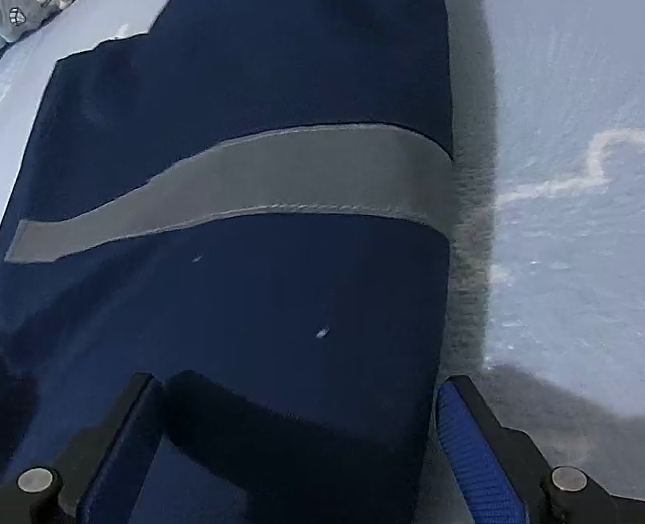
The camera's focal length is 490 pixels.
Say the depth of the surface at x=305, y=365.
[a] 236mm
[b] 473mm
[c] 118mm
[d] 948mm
c
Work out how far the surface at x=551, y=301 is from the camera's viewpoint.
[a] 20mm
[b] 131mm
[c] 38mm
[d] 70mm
b
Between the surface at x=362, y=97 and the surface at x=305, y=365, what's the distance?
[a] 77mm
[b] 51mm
a
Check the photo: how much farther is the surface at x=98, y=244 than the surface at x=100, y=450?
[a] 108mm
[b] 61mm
a
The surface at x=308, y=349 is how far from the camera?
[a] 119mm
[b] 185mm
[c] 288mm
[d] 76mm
a
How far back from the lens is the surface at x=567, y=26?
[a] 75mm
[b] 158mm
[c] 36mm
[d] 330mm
b
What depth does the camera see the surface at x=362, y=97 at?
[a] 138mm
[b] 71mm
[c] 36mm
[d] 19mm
a
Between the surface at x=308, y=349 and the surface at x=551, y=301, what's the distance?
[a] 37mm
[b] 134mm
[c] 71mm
c
